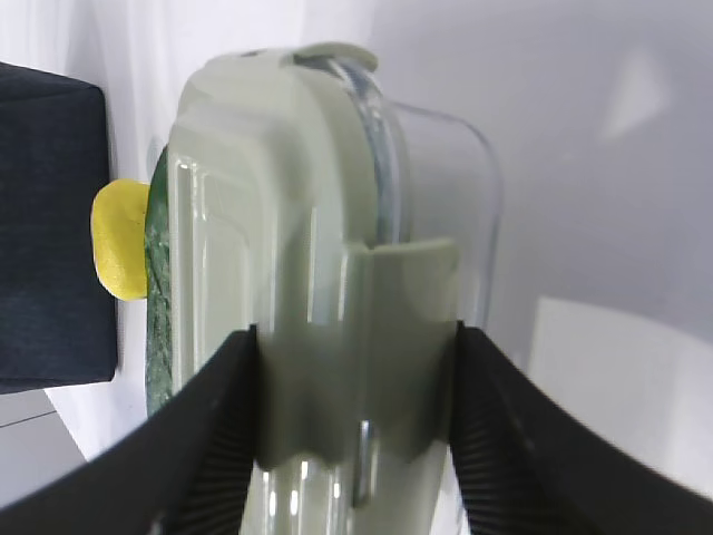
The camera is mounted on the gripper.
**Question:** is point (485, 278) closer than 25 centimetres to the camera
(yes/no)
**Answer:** yes

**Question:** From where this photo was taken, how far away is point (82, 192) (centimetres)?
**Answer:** I'd estimate 39.5 centimetres.

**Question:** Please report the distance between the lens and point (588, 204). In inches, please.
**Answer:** 5.1 inches or so.

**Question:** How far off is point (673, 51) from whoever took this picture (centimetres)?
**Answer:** Its depth is about 11.2 centimetres.

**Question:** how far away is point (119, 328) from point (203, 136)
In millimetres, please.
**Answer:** Straight line: 360 millimetres.

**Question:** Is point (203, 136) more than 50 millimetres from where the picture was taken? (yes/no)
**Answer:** yes

